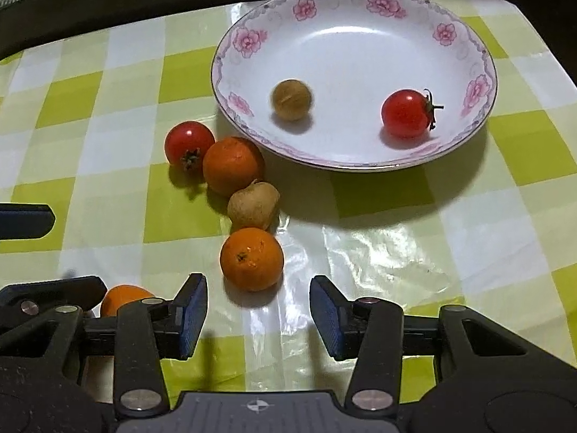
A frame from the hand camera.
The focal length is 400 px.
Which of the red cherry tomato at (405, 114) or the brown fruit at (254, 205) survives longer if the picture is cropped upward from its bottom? The red cherry tomato.
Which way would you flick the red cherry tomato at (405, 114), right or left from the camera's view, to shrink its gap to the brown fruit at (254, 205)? Left.
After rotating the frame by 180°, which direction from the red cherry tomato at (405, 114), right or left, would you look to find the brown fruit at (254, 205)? Right.
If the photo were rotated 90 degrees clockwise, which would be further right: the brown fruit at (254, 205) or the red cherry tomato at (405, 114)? The red cherry tomato.
